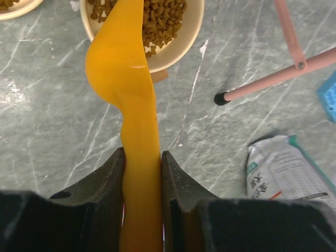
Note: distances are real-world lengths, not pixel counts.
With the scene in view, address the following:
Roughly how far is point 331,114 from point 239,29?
1.101 feet

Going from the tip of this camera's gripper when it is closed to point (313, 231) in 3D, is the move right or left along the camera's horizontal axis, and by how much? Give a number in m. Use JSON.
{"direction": "right", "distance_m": 0.035}

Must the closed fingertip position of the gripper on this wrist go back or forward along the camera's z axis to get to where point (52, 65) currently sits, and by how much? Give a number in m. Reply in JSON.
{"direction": "forward", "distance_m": 0.108}

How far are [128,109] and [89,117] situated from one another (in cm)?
18.6

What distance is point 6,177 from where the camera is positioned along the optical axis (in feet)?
0.964

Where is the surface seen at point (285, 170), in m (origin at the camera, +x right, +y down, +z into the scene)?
(0.206, 0.078, 0.406)

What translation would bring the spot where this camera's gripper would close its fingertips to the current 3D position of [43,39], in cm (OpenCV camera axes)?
(-12.3, -11.4, 9.2)

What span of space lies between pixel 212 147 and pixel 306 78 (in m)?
0.227

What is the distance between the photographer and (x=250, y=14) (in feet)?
1.101

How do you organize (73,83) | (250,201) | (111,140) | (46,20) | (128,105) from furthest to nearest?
(111,140)
(73,83)
(46,20)
(128,105)
(250,201)

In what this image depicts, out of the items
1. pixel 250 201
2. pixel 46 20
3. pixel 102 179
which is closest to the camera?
pixel 250 201

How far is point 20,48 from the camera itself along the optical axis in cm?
23.5

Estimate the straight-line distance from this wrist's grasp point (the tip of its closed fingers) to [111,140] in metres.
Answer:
0.200

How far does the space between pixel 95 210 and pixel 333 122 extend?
635mm

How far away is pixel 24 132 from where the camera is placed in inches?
10.92

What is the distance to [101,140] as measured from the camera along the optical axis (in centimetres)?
32.9

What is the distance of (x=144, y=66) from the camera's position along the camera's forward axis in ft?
0.462

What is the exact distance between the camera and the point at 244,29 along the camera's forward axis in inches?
13.48

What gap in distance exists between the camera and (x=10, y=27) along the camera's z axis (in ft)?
0.734

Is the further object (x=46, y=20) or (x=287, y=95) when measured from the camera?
(x=287, y=95)

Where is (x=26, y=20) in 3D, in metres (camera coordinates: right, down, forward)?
(-0.148, -0.111, 0.227)

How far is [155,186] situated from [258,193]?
1.210ft

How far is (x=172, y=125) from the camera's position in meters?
0.370

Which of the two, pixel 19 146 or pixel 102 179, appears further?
pixel 19 146

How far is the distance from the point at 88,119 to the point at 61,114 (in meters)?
0.034

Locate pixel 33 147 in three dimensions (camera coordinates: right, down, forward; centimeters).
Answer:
(-18.0, 2.8, 29.1)

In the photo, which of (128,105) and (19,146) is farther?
(19,146)
